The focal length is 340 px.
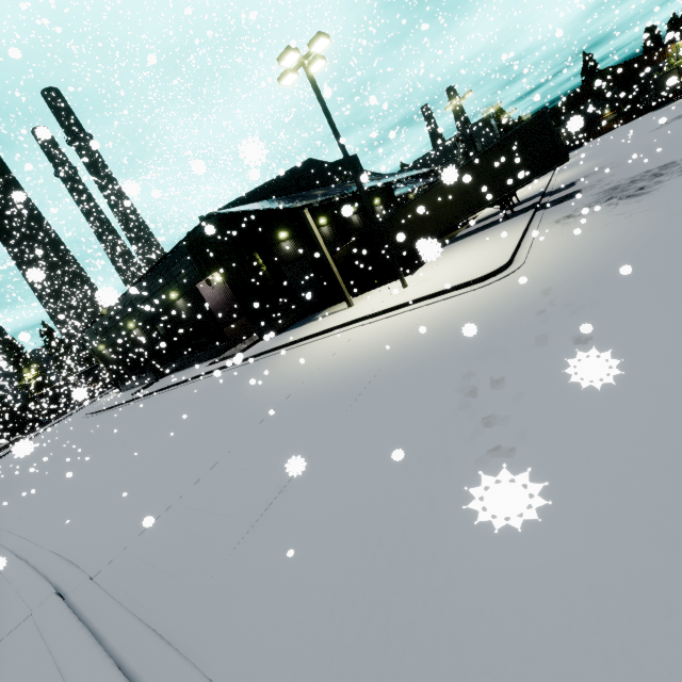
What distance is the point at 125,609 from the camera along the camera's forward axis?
15.2 ft

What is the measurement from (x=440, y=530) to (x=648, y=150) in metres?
27.0

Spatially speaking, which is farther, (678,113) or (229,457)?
(678,113)

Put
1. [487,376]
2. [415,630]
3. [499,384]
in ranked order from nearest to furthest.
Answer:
[415,630]
[499,384]
[487,376]

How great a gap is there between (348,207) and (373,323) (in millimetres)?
8583

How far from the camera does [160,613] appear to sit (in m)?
4.36

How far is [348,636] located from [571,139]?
74664 mm

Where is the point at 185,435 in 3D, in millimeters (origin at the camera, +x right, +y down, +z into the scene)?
(-5165, 3142, 11359)

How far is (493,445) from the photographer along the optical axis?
4250 millimetres

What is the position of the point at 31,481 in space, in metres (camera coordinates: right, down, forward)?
(-15.62, 7.07, 17.20)

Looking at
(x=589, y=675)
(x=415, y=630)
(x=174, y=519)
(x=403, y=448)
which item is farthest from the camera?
(x=174, y=519)

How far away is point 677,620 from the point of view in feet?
7.01

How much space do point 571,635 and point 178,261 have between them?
25716 mm

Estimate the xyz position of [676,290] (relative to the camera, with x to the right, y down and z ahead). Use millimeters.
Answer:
(5402, -816, 5496)

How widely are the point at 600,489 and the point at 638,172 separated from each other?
19.1 meters

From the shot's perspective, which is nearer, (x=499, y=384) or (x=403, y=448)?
(x=403, y=448)

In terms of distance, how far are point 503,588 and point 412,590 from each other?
0.79 metres

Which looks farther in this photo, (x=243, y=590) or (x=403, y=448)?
(x=403, y=448)

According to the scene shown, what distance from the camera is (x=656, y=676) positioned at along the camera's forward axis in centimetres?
198

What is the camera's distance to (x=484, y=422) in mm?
4746

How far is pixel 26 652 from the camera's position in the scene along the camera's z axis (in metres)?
4.49

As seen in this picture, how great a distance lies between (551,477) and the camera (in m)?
3.46

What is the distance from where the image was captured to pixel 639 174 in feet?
49.5
